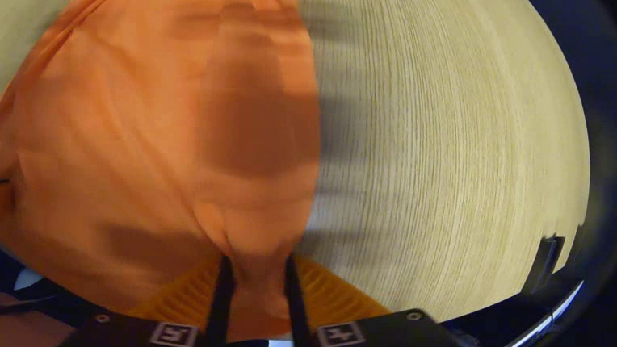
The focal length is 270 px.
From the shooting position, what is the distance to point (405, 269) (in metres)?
0.15

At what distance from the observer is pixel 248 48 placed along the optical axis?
0.14 m

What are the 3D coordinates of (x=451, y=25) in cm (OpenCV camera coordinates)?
(14.6, -14.8, 17.8)

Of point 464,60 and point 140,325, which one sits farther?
point 464,60

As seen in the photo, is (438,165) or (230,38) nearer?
(230,38)

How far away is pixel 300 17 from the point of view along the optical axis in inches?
5.90

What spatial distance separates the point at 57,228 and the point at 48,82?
0.13 metres

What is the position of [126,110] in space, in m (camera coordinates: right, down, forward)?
(-0.109, -0.042, 0.124)

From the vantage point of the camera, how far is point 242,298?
0.14 m

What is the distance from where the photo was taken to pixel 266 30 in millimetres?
139

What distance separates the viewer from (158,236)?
5.12 inches

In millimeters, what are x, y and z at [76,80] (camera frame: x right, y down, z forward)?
(-162, -74, 117)

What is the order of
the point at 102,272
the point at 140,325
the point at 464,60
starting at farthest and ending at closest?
the point at 464,60 > the point at 102,272 > the point at 140,325

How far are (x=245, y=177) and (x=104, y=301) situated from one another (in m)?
0.15

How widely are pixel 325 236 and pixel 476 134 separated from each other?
0.14 m

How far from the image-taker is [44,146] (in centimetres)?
11.2

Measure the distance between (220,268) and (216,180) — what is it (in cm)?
5.5

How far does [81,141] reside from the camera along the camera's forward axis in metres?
0.12

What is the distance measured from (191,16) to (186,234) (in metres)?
0.16

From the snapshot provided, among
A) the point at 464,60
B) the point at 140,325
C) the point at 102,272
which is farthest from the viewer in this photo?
the point at 464,60

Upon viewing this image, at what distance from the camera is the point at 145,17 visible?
4.92 inches

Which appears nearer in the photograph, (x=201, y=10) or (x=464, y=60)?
(x=201, y=10)

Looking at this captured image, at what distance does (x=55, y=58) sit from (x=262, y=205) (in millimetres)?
214
